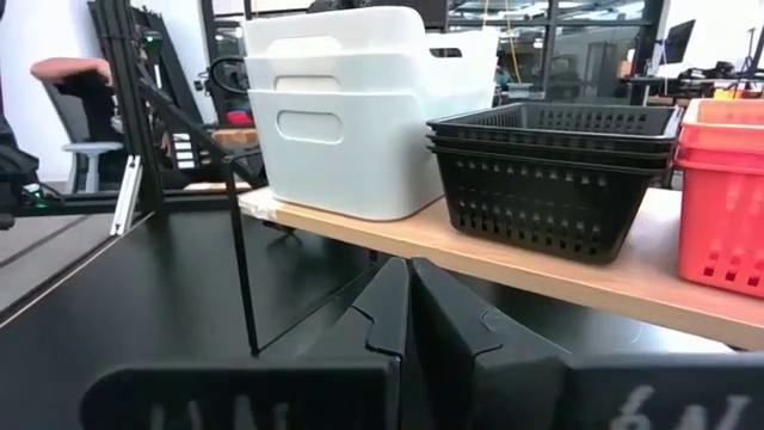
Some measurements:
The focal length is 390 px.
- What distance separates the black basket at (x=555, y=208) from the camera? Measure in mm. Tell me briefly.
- Roughly 196 millimetres from the viewpoint.
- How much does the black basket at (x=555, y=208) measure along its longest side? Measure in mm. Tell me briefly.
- Approximately 95 millimetres.
